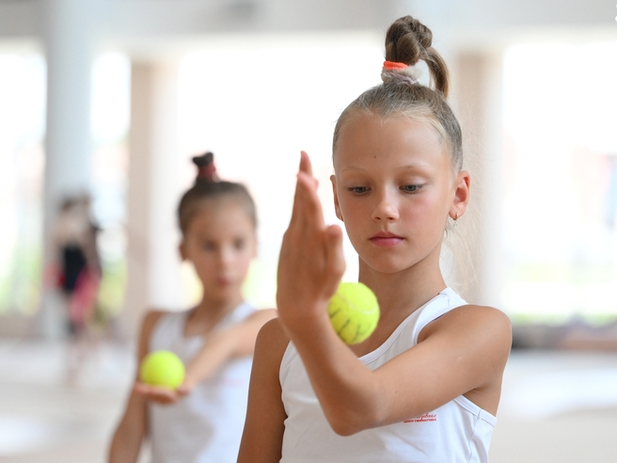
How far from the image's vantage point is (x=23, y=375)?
8.54 meters

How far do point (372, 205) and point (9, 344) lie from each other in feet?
38.1

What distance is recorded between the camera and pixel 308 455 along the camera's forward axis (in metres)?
1.30

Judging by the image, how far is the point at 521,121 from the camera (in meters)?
12.3

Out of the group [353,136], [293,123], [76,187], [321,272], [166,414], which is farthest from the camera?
[293,123]

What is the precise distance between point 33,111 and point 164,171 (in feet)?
7.84

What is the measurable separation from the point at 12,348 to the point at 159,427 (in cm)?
978

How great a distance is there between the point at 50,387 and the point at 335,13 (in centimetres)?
657

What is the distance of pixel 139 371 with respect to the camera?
2.21 metres

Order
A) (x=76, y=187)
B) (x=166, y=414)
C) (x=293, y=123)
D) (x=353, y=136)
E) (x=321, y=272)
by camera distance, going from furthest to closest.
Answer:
(x=293, y=123)
(x=76, y=187)
(x=166, y=414)
(x=353, y=136)
(x=321, y=272)

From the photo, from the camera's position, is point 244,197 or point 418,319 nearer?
point 418,319

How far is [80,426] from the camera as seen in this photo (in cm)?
578

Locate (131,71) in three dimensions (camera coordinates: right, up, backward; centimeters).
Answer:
(-300, 269, -1335)

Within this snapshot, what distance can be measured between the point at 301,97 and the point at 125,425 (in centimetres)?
1117

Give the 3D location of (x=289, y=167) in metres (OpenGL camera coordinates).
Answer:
(-0.32, 1.08, -13.33)

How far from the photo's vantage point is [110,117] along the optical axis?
43.9ft

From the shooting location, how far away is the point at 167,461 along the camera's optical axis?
86.5 inches

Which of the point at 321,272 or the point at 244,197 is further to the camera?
the point at 244,197

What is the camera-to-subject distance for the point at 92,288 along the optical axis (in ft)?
27.6

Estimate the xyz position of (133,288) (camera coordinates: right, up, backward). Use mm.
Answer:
(-2996, -972, -13491)

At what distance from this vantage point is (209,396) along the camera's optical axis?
2.26m

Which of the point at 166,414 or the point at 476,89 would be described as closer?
the point at 166,414

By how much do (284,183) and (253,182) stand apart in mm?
520
